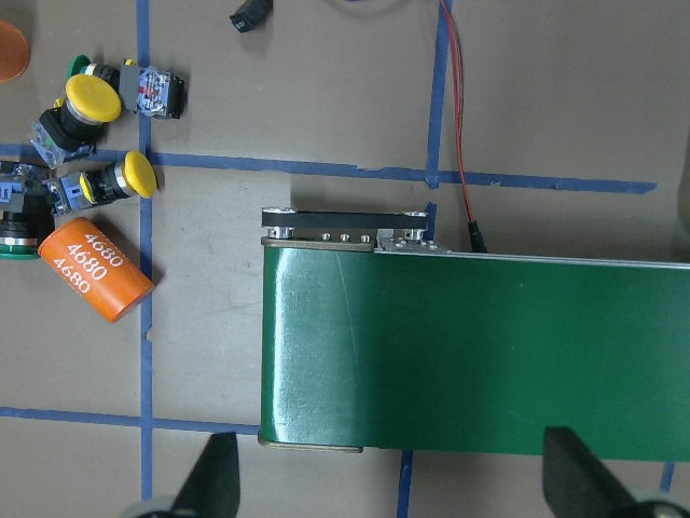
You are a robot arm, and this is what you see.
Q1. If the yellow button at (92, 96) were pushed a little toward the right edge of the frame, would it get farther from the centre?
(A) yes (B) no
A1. (B)

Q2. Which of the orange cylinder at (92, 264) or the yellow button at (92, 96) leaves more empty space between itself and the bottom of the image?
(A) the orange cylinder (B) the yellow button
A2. (B)

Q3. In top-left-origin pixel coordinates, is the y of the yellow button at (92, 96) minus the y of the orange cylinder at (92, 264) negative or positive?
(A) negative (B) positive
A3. (A)

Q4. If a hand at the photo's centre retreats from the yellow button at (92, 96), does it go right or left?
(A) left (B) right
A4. (B)

